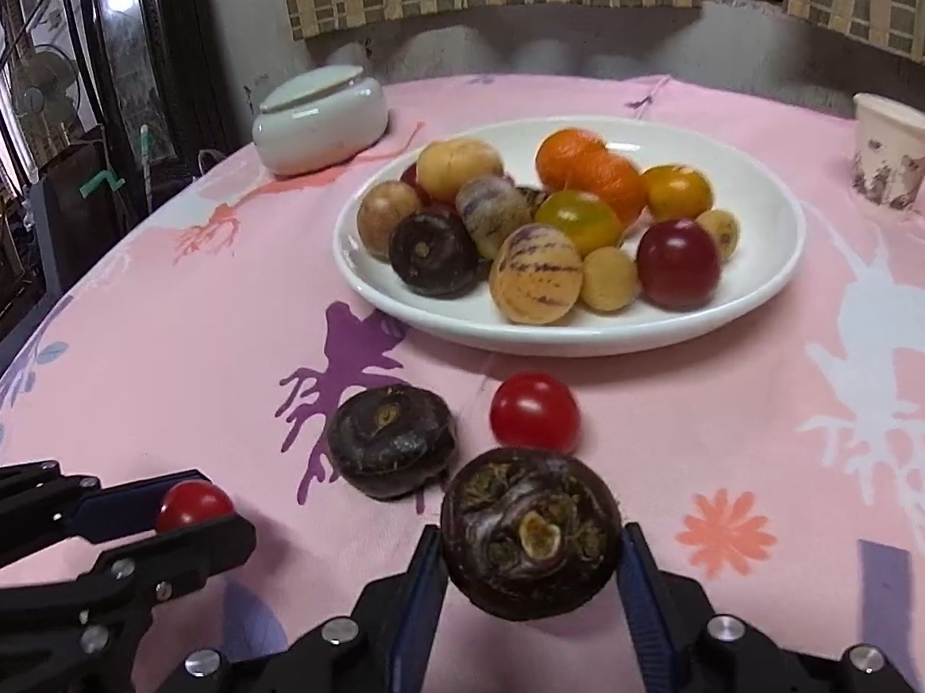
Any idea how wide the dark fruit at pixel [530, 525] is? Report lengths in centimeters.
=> 4.2 cm
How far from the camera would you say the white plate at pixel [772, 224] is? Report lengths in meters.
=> 0.230 m
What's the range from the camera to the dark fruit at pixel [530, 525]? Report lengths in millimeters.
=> 107 mm
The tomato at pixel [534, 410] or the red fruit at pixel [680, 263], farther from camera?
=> the red fruit
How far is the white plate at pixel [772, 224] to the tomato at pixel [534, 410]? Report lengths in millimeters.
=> 179 mm
